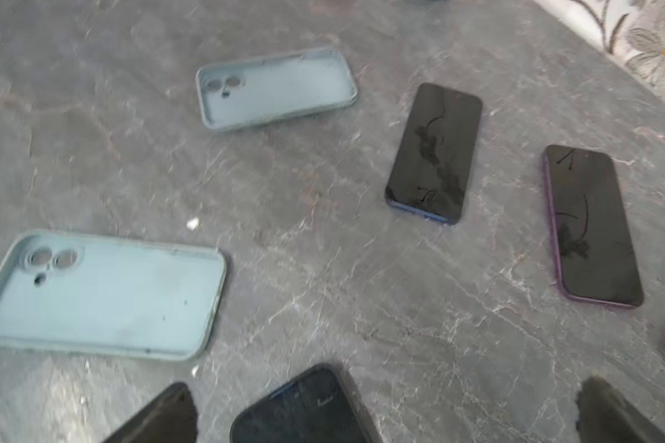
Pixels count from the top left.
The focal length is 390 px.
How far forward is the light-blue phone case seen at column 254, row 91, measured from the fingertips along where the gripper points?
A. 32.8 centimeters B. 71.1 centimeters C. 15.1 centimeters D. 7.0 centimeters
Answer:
A
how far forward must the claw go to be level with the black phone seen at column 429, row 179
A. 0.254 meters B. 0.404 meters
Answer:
A
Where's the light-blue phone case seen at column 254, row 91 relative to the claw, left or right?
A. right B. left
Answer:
B
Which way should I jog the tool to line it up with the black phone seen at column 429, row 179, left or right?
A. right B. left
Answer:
A
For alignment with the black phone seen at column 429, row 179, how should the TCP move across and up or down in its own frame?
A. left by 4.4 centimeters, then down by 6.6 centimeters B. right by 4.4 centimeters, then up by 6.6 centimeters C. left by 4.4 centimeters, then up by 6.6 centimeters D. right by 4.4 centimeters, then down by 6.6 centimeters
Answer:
D
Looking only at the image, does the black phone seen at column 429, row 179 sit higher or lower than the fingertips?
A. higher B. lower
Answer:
A
